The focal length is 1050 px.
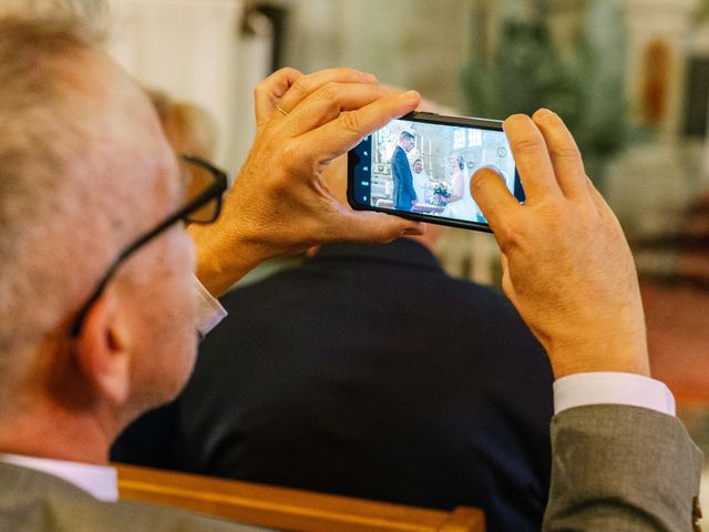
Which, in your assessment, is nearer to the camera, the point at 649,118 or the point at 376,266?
the point at 376,266

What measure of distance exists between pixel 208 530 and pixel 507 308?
3.16 ft

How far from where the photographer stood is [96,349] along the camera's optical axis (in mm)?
713

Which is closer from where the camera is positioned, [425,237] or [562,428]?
[562,428]

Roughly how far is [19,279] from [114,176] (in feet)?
0.30

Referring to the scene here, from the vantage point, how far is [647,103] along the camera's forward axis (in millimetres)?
4344

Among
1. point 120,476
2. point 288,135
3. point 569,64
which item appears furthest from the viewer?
point 569,64

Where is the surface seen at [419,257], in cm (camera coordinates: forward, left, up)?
(169, -10, 1)

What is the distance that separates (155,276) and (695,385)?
10.3 ft

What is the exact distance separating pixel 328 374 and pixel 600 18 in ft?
10.2

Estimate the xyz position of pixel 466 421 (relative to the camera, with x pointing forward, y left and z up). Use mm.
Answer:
(1504, -161, -223)

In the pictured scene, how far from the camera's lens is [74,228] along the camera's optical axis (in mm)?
682

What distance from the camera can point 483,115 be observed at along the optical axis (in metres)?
4.24

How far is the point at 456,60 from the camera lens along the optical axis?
14.5ft

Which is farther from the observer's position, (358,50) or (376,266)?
(358,50)

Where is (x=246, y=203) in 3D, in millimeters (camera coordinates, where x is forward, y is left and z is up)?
(1125, 116, 67)

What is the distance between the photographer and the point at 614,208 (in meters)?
4.34

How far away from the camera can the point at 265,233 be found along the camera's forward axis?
1.13 meters

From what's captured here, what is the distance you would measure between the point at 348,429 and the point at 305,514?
11.1 inches

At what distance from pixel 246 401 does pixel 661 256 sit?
10.5 feet

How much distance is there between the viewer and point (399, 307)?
1615 millimetres

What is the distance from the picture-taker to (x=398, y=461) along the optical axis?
1542 millimetres

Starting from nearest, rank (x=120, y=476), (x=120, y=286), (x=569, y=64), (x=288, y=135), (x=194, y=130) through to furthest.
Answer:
(x=120, y=286) < (x=288, y=135) < (x=120, y=476) < (x=194, y=130) < (x=569, y=64)
